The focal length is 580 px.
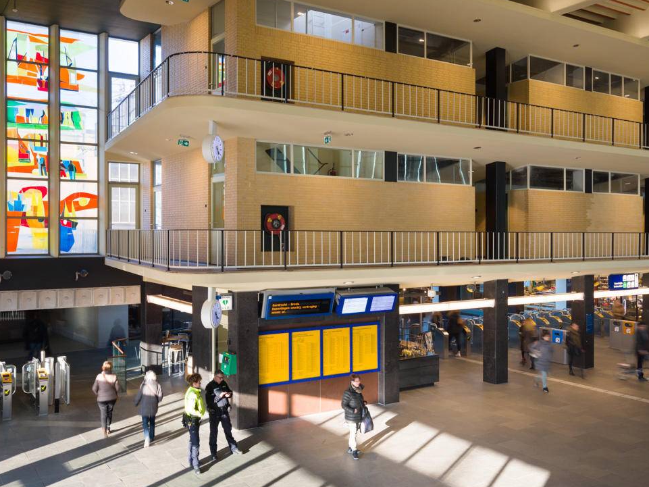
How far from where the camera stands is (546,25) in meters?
13.7

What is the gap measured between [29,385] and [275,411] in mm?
6630

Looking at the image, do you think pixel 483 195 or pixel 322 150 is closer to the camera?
pixel 322 150

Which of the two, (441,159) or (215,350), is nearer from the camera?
(215,350)

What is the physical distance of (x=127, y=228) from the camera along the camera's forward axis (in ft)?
60.5

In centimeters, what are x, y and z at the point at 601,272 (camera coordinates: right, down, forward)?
(817, 84, 1707)

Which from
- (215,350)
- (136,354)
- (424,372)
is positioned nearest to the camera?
(215,350)

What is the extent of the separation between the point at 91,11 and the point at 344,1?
27.5 ft

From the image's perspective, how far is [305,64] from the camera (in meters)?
12.5

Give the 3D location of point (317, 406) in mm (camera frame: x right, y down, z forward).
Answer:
(-162, 3600, 13026)

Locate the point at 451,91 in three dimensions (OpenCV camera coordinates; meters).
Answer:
(2.95, -3.54, 13.27)

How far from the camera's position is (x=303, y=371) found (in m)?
12.7

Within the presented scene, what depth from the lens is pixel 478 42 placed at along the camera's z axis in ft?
49.9

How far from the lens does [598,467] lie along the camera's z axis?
9.65 m

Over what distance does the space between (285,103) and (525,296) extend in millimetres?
8943

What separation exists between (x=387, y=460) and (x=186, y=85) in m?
9.63

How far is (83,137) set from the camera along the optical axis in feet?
60.8

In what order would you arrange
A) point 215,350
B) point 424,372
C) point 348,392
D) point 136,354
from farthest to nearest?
point 136,354 → point 424,372 → point 215,350 → point 348,392

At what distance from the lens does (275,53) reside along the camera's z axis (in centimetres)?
1211

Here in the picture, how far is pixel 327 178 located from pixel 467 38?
5.58 metres

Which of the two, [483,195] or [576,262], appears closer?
[576,262]

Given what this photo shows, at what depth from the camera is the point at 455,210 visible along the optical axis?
15.3m

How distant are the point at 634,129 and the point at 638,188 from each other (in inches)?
79.1
